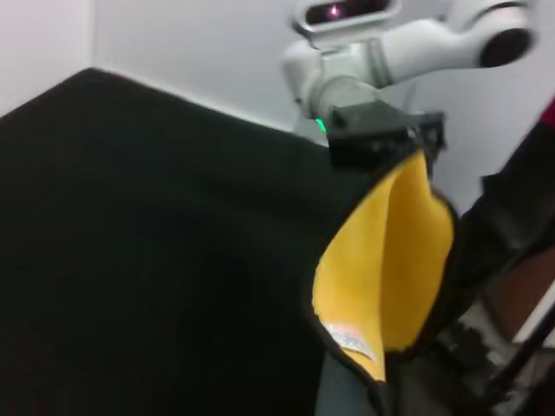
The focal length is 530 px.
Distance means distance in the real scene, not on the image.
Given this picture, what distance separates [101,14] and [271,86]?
31.0cm

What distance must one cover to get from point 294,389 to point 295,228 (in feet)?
0.90

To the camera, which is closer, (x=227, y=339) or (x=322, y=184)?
(x=227, y=339)

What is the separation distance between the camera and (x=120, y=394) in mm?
484

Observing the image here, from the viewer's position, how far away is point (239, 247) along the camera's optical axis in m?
0.69

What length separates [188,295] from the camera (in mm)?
601

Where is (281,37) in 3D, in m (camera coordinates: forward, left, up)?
(0.886, -0.016, 0.289)

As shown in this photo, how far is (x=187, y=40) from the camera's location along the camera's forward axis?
0.91 metres

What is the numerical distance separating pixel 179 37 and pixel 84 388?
2.045 feet

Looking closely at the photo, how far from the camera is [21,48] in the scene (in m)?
0.78

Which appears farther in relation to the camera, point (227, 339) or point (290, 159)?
point (290, 159)

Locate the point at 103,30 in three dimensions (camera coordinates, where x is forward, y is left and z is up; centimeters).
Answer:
(91.6, 28.9, 30.9)

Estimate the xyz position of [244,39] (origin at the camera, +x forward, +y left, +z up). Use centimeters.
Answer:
(89.3, 4.6, 28.8)

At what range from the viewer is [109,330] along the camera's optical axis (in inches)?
21.15

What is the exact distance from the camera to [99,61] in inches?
37.49

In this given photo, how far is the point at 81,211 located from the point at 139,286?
14.8 cm

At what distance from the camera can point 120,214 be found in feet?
2.25

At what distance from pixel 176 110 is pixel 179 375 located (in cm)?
57.1

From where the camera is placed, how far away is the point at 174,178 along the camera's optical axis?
786 mm

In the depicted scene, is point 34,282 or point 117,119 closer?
point 34,282

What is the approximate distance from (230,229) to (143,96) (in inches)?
15.44
